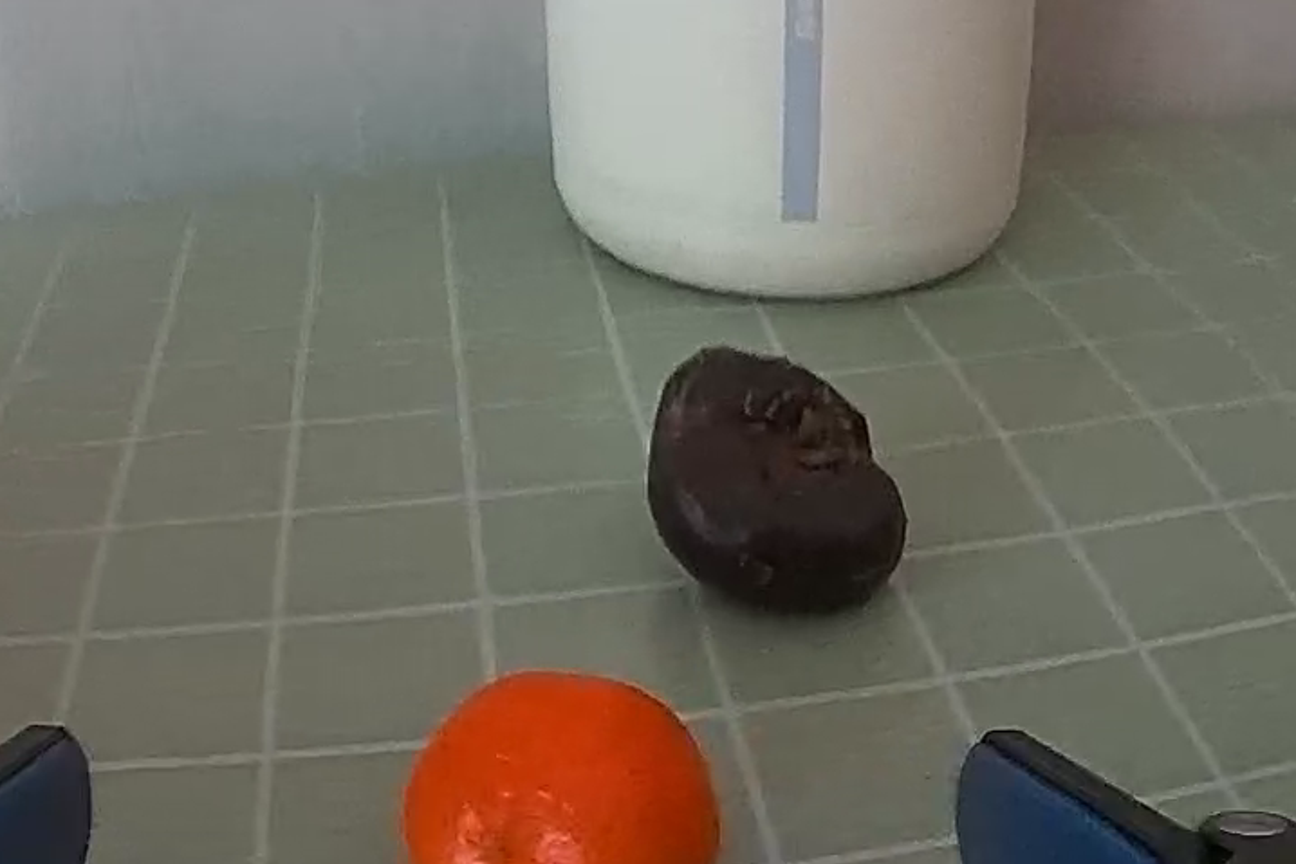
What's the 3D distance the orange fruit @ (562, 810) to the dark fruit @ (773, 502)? They're about 8cm apart.
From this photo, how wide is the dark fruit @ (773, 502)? About 5cm.
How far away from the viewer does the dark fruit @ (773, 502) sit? Its depth is about 22cm.
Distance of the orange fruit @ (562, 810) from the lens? Close to 16cm.
